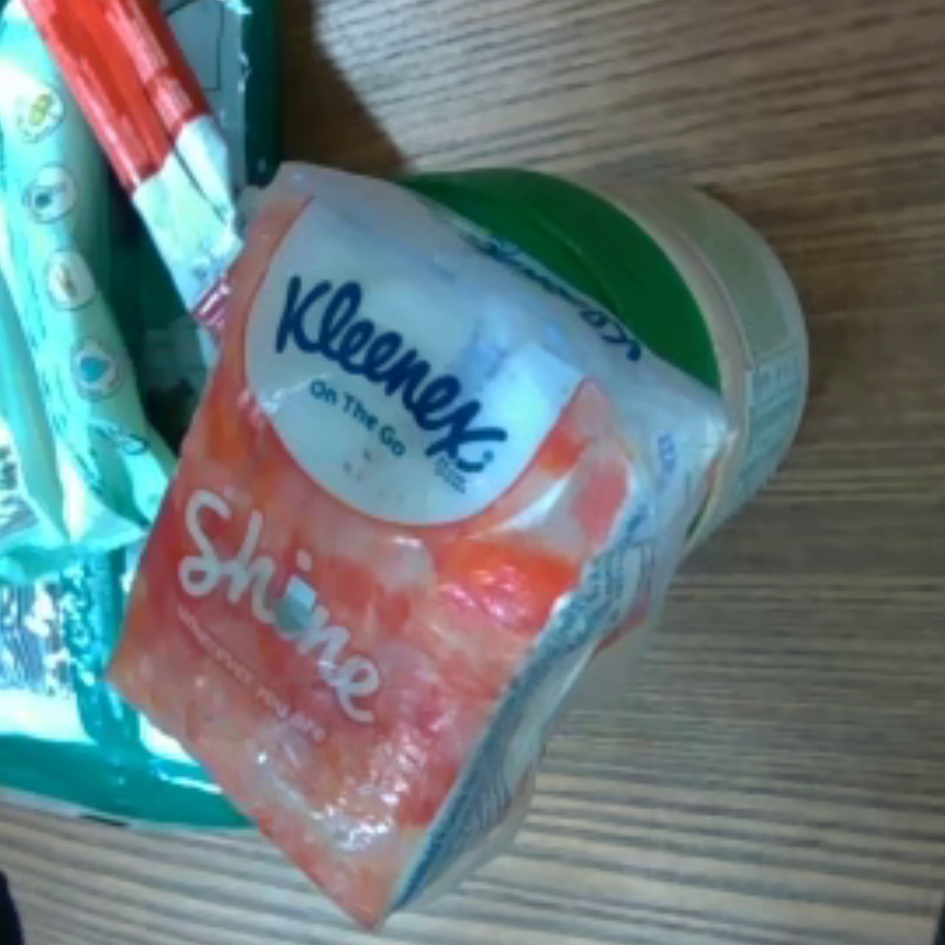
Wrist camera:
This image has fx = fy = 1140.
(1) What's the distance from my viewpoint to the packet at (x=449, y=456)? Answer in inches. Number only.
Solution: 4.4
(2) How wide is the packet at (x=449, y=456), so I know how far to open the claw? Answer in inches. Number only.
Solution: 2.1
